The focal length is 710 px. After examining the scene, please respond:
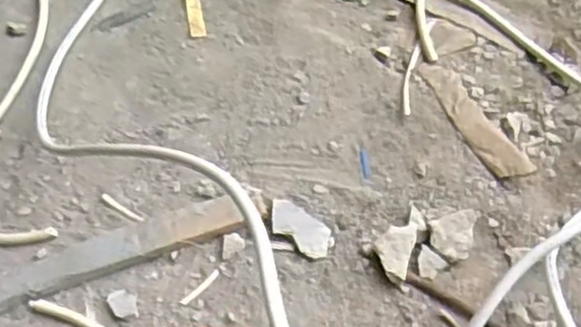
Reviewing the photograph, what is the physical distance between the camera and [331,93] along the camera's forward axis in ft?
2.19

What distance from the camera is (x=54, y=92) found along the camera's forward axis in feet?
2.25

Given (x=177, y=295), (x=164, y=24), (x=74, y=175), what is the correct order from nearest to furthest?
(x=177, y=295) < (x=74, y=175) < (x=164, y=24)

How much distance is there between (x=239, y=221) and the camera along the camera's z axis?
1.989 ft

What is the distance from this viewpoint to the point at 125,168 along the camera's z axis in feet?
2.15

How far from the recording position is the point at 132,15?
0.74 m

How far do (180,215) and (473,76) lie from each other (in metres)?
0.30

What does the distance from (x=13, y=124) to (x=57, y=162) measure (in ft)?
0.21

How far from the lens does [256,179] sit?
63.2 cm

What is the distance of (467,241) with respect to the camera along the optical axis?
1.894 ft

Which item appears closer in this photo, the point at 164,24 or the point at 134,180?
the point at 134,180

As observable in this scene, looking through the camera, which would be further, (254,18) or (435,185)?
(254,18)

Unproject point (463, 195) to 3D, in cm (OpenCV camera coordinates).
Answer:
(14.9, 2.8, 60.7)

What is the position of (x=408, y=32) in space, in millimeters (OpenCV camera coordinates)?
(119, -132, 711)

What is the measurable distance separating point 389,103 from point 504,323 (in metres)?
0.23

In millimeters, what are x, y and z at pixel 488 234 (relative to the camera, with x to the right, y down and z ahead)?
(167, 60, 592)

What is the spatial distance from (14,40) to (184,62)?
0.585 ft

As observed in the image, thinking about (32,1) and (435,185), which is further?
(32,1)

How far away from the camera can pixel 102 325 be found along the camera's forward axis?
1.905ft

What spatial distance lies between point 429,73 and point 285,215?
0.21 m

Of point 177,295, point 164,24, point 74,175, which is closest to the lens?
point 177,295

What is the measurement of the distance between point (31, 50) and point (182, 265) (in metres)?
0.28

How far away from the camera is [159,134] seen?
0.67m
